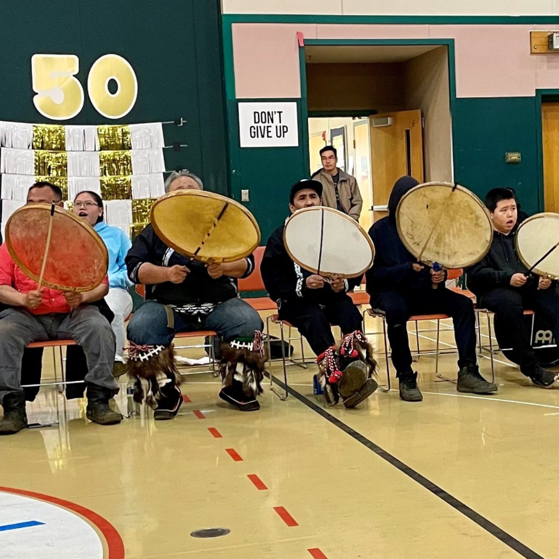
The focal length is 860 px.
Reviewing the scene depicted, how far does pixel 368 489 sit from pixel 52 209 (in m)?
1.77

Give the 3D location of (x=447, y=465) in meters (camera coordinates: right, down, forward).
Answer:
(0.58, 0.65, 2.99)

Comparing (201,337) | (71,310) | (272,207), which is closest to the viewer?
(71,310)

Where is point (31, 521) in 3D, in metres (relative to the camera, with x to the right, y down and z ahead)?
(-0.74, 0.72, 2.56)

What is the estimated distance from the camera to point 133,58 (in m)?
8.08

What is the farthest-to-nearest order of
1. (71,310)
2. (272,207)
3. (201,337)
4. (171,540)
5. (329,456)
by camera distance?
(272,207) > (201,337) > (71,310) > (329,456) > (171,540)

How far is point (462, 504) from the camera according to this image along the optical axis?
2568 mm

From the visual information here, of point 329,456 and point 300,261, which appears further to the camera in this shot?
point 300,261

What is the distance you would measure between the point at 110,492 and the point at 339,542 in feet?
2.94

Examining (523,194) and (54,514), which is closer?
(54,514)

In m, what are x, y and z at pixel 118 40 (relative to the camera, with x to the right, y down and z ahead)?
(-1.51, -2.23, 8.02)

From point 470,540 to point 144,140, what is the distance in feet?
21.1

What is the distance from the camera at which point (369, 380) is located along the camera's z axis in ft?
12.7

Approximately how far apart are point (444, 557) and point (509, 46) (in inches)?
291

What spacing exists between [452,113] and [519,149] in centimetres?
82

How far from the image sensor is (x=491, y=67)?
864 cm

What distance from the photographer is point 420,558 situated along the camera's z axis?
2.17 m

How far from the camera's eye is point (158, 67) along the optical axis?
8148mm

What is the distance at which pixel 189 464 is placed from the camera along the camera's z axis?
10.4 ft

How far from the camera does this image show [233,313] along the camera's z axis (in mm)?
3930

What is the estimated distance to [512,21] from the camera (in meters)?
8.61

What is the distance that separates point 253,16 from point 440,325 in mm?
3452

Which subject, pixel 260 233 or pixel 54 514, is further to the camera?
pixel 260 233
